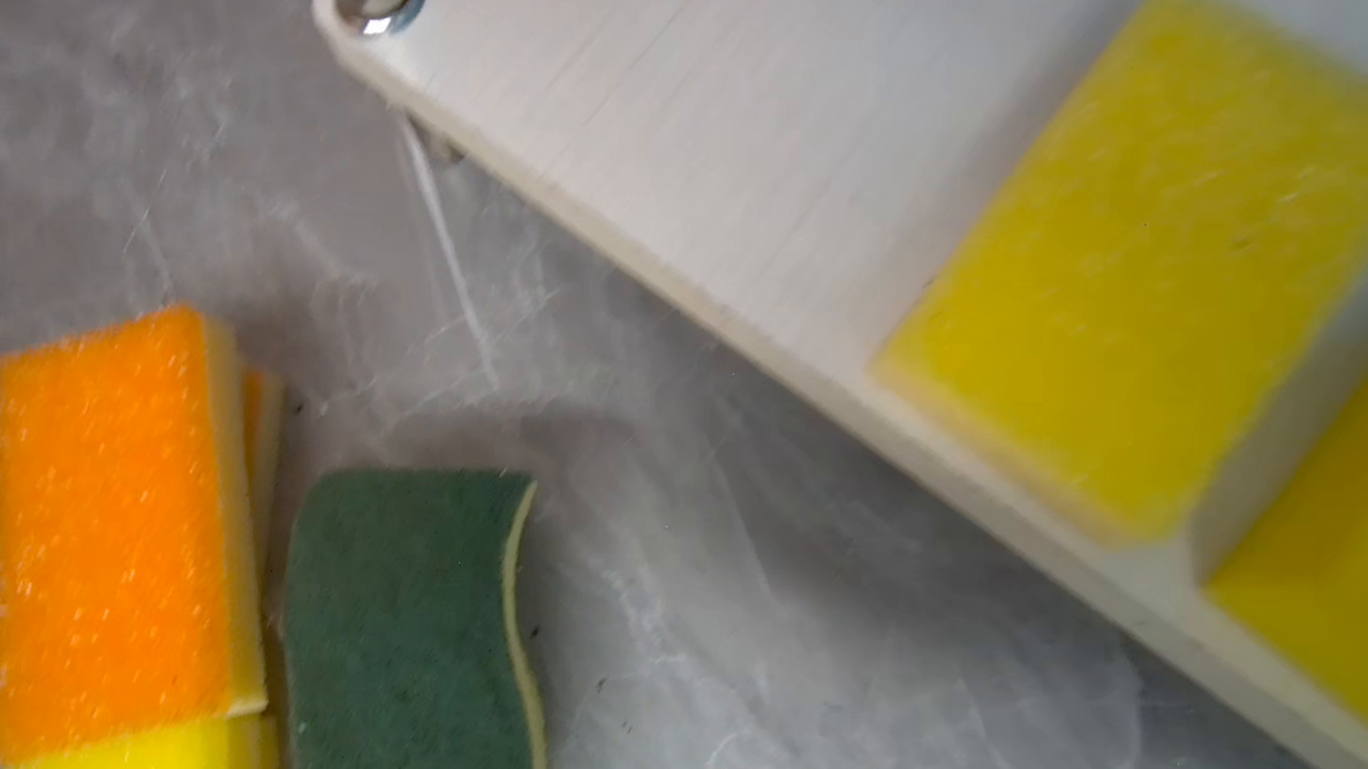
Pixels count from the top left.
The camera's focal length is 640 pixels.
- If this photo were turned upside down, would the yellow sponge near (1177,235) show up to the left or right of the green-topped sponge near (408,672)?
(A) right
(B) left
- B
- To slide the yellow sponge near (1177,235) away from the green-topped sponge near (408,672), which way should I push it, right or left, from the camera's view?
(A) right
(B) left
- A
